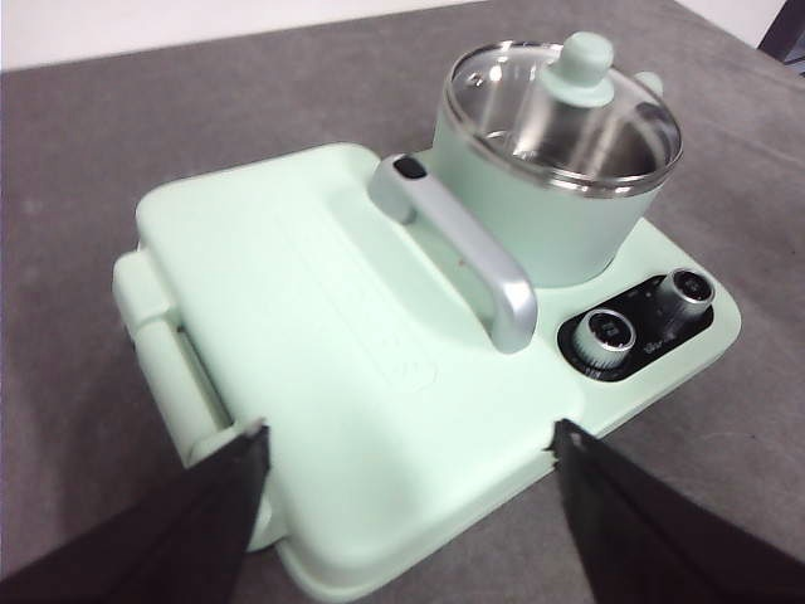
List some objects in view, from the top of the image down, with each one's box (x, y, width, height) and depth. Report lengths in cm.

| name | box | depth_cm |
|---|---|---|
| mint green pot | [429, 33, 253, 254] | 36.5 |
| mint green electric grill | [113, 143, 627, 458] | 29.0 |

